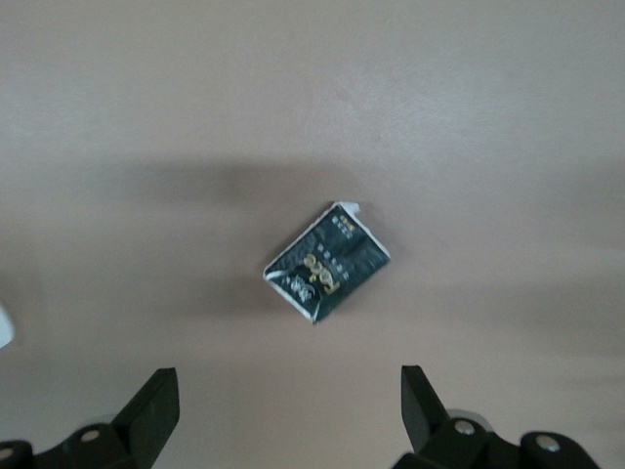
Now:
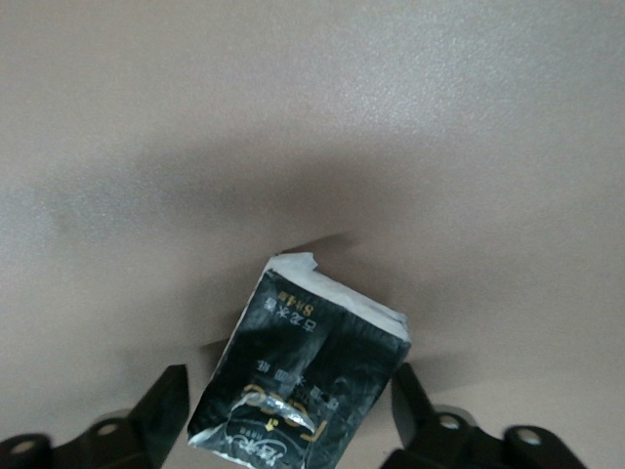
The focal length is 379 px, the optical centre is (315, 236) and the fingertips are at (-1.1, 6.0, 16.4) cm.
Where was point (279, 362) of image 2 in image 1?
[328, 248]
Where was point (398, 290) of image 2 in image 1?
[389, 241]
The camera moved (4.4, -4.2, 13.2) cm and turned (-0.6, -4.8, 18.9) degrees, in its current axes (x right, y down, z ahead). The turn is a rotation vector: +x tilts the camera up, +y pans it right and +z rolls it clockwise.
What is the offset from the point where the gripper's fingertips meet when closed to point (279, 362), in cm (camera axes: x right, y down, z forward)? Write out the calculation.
Same point in image 1: (328, 248)
Lens distortion: small
With the camera's turn undone = (328, 248) rotated by (0.6, 4.8, -18.9) degrees = (362, 234)
Parallax in y = 234 − 362 = -128 px
Pixels from centre = 234 − 236 = -2 px
Depth = (focal length × move down − pixels from centre × move ahead) / parallax = (379 × (-4.2) − (-2) × 13.2) / (-128) = (-1591.8 − (-26.4)) / (-128) = -1565.4 / (-128) = 12.2 cm
Right of the camera = (x − centre x) × depth / focal length = (279 − 315) × 12.2 / 379 = -1.2 cm
Down from the camera = (y − centre y) × depth / focal length = (362 − 236) × 12.2 / 379 = 4.1 cm
From the fingertips = (right, down, depth) − fingertips = (-1.2, 4.1, 12.2) − (-1.1, 6.0, 16.4) = (-0.1, -1.9, -4.2) cm
Is that point where the fingertips would close? no
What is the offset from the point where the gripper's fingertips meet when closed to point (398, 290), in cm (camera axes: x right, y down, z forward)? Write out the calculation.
Same point in image 1: (389, 241)
Lens distortion: small
With the camera's turn undone = (389, 241) rotated by (0.6, 4.8, -18.9) degrees = (419, 207)
Parallax in y = 207 − 290 = -83 px
Pixels from centre = 207 − 236 = -29 px
Depth = (focal length × move down − pixels from centre × move ahead) / parallax = (379 × (-4.2) − (-29) × 13.2) / (-83) = (-1591.8 − (-382.8)) / (-83) = -1209 / (-83) = 14.6 cm
Right of the camera = (x − centre x) × depth / focal length = (398 − 315) × 14.6 / 379 = 3.2 cm
Down from the camera = (y − centre y) × depth / focal length = (290 − 236) × 14.6 / 379 = 2.1 cm
From the fingertips = (right, down, depth) − fingertips = (3.2, 2.1, 14.6) − (-1.1, 6.0, 16.4) = (4.3, -3.9, -1.8) cm
Is that point where the fingertips would close? no
